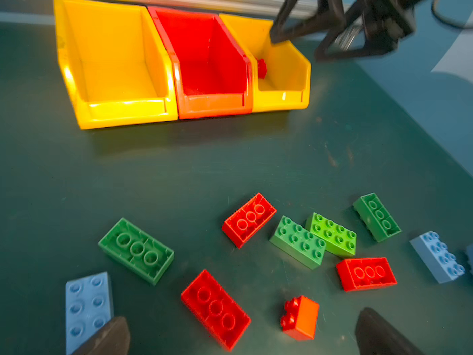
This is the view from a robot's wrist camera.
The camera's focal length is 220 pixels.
Query: Is the light blue brick located at (x=88, y=307) the wrong answer to 'which is more to the right in this image, the light blue brick located at (x=88, y=307) or the big red brick located at (x=216, y=308)?'
Result: yes
Query: Trading the positions of the dark green brick located at (x=298, y=243) and the light blue brick located at (x=88, y=307), which of them, the light blue brick located at (x=88, y=307) or the dark green brick located at (x=298, y=243), moves to the right?
Result: the light blue brick
Query: If image x increased to the left instead, would the x of the dark green brick located at (x=298, y=243) minus the x of the big red brick located at (x=216, y=308) be negative or positive?
Result: negative
Query: Sliding a ruler held flat across the picture from its top edge downward, which of the small red brick located at (x=300, y=317) or the dark green brick located at (x=298, y=243) does the ruler reach first?
Result: the dark green brick
